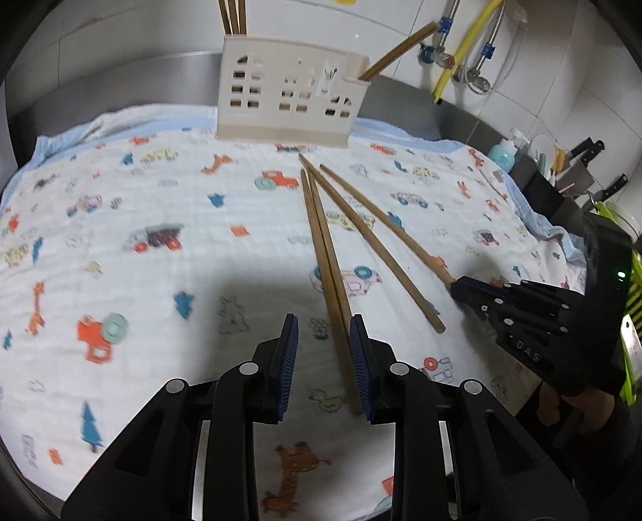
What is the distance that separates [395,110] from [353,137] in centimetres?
16.3

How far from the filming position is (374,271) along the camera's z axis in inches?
7.78

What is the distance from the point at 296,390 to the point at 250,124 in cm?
29.7

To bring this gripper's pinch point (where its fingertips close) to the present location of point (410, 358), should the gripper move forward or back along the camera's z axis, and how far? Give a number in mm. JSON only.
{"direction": "forward", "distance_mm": 25}

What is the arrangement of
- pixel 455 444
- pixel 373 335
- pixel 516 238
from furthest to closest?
1. pixel 516 238
2. pixel 373 335
3. pixel 455 444

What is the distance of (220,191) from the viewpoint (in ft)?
0.701

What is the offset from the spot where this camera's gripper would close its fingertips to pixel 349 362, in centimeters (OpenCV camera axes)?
(1.6, 3.0, 1.4)

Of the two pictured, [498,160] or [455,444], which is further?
[498,160]

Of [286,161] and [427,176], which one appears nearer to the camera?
[286,161]

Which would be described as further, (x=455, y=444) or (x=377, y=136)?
(x=377, y=136)

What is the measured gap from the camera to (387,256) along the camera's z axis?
20.8 centimetres

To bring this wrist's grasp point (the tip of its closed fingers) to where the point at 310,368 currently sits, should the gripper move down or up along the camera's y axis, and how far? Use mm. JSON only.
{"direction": "down", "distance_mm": 30}

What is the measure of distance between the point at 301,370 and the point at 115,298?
13.7 centimetres

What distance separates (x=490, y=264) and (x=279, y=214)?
25.2cm

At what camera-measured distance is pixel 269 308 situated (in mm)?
156

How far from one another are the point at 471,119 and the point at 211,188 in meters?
0.659

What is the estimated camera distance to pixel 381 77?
0.371m

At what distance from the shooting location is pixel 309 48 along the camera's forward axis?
203 mm

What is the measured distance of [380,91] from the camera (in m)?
0.395

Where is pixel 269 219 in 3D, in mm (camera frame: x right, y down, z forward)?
(-46, -34, 206)

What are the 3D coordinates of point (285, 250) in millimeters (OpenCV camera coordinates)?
(-30, -7, 190)

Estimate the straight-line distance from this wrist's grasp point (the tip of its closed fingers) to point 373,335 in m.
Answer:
0.049

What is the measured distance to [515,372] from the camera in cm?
16.3

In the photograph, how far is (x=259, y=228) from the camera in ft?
0.648

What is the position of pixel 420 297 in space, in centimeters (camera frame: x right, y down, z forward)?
(7.8, 3.1, 18.7)

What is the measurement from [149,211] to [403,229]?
9.65 inches

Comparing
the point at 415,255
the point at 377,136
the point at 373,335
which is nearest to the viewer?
the point at 373,335
